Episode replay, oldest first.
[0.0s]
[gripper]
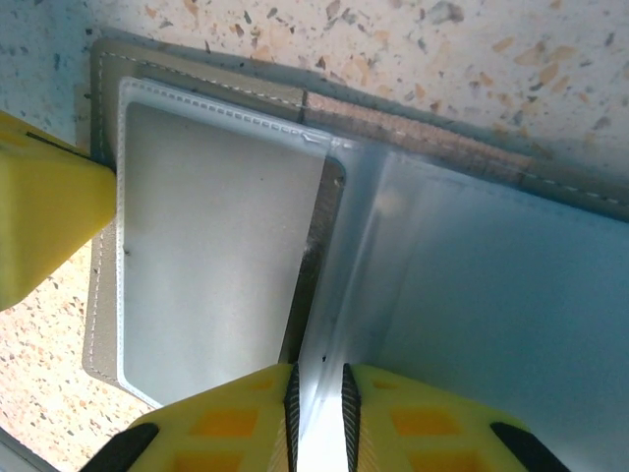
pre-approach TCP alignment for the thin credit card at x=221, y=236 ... left: 2.4 cm, up: 3.3 cm
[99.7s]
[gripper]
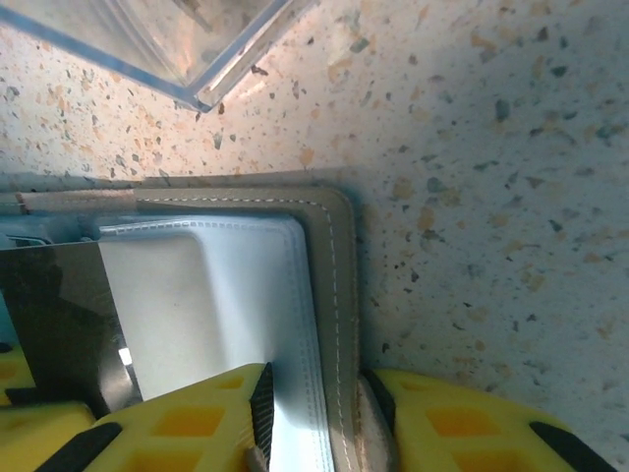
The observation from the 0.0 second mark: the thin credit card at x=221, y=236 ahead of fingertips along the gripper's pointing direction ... 1.4 cm
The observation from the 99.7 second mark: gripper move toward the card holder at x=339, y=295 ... right: 0.4 cm, up: 2.5 cm, forward: 0.0 cm
